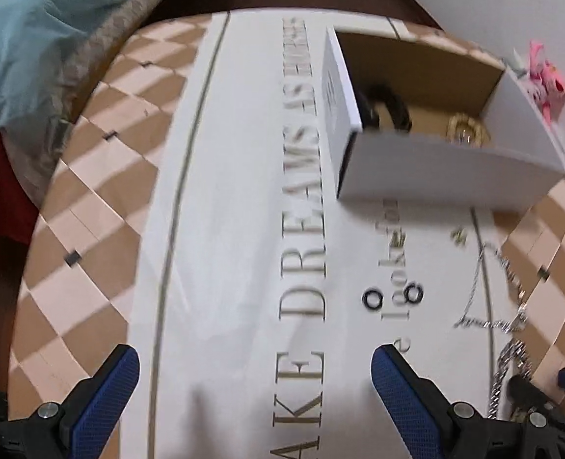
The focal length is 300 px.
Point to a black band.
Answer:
(384, 105)

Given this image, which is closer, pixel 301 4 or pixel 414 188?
pixel 414 188

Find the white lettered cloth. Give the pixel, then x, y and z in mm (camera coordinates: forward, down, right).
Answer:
[231,203], at (203, -18, -35)

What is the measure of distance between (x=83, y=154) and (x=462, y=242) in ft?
1.066

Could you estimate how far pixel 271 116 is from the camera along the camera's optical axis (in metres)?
0.240

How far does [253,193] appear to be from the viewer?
0.207 metres

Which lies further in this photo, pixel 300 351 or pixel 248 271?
pixel 248 271

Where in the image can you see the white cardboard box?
[438, 169]

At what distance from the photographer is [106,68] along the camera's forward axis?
423 millimetres

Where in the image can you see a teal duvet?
[5, 41]

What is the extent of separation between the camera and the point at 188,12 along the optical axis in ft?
4.003

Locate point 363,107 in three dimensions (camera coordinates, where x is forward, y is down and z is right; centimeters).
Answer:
(20.1, -8.9, 5.9)

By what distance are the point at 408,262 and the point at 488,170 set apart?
0.084 meters

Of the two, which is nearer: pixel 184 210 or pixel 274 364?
pixel 274 364

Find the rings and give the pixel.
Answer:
(372, 301)

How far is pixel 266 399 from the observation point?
0.149 meters

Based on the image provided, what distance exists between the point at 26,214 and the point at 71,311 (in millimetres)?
355

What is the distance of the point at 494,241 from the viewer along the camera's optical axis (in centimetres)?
19.4

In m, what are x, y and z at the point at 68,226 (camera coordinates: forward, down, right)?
(0.196, -0.007, -0.169)

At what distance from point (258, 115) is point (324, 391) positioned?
212mm

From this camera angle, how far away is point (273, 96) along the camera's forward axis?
0.252m

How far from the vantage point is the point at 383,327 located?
16.8 cm
